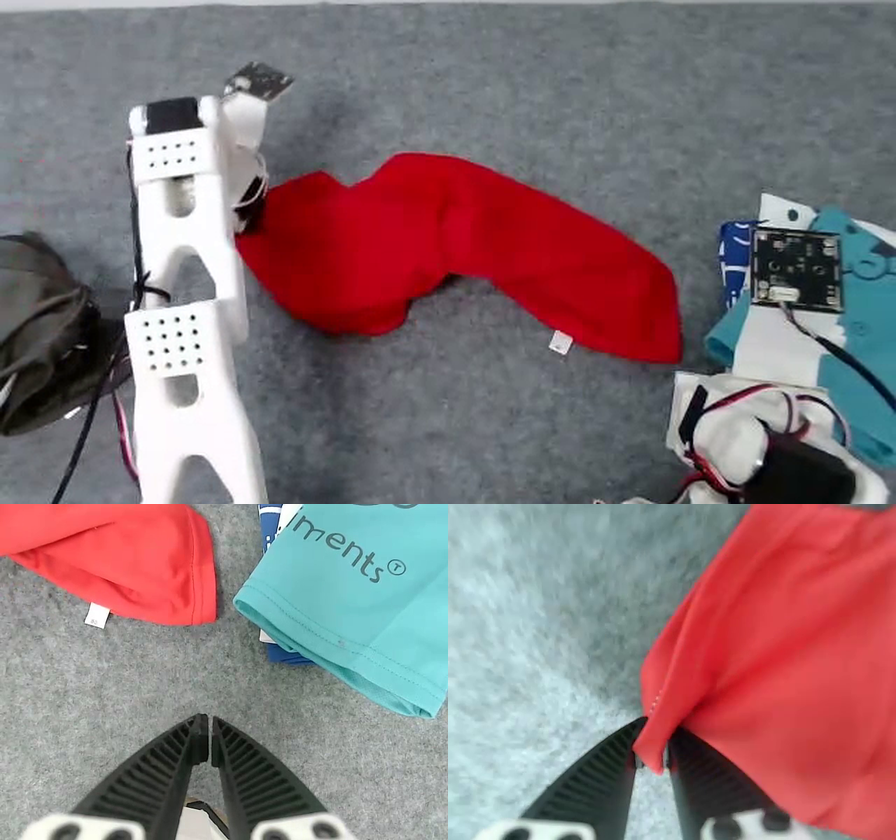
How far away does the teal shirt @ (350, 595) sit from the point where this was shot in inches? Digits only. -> 7.7
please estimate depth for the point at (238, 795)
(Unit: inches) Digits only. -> 3.5
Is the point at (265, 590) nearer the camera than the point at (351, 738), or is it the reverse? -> point at (265, 590)
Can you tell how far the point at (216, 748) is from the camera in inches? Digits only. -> 4.8
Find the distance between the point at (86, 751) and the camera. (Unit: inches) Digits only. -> 9.3
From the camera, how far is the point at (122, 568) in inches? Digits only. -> 9.1
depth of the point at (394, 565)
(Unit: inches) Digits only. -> 8.0
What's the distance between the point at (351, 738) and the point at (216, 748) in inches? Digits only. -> 6.9
